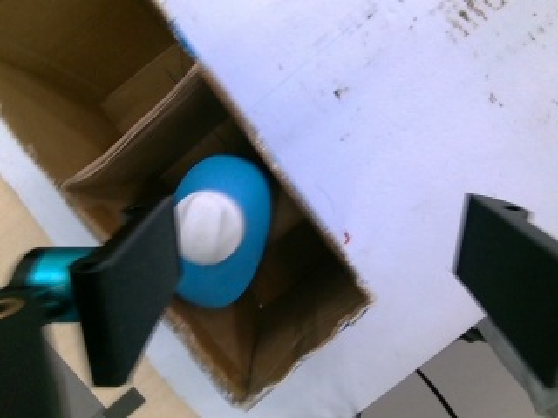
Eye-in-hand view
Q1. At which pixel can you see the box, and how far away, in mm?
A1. 91,131, 289 millimetres

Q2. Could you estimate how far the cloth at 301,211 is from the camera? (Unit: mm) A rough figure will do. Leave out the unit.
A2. Cloth not visible

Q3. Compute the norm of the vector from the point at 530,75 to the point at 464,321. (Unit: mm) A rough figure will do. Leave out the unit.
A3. 241

